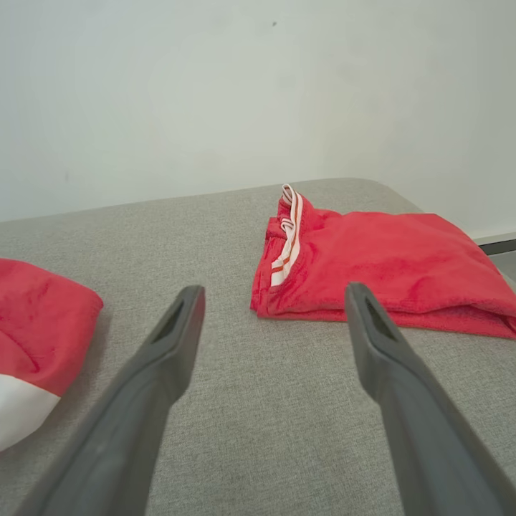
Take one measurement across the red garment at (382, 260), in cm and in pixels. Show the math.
True span ≈ 20.6 cm
Edge pixels: (264, 250), (496, 270)
Span in the image = √((496 − 264)² + (270 − 250)²) = 233 px
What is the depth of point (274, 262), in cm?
29.6
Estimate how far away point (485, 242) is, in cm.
91.0
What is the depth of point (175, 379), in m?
0.082
